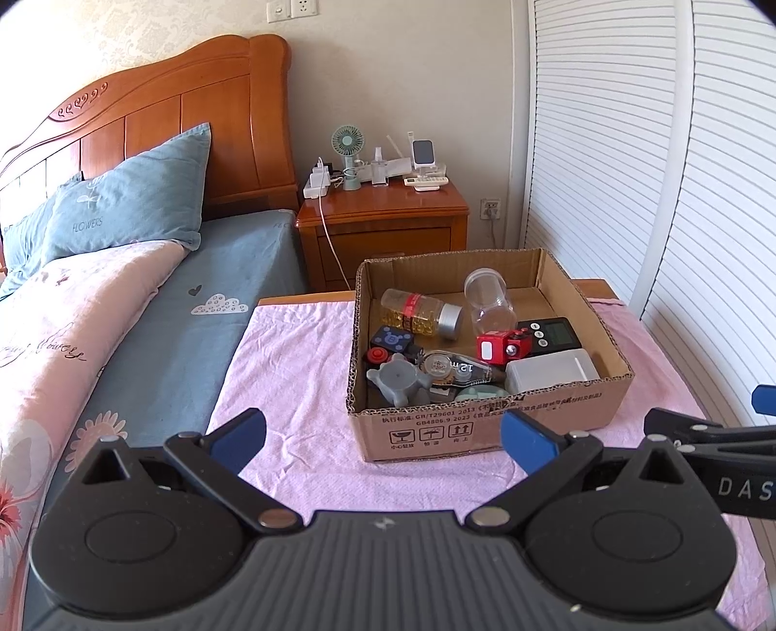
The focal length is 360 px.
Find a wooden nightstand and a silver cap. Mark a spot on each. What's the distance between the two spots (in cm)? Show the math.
Wooden nightstand: pixel (370, 222), depth ≈ 93.4 cm
Silver cap: pixel (451, 312), depth ≈ 38.0 cm
Offset across the image ≈ 28.0 cm
Depth offset = 93.4 - 38.0 = 55.4 cm
Straight-line distance = √(offset across the image² + depth offset²) = √(28.0² + 55.4²) = 62.1 cm
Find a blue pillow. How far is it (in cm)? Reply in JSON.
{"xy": [149, 198], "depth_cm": 80.4}
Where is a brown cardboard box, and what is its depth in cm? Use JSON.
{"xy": [540, 288], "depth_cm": 46.7}
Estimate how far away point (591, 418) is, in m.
0.28
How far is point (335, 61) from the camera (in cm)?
95.8
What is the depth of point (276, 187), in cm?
103.1
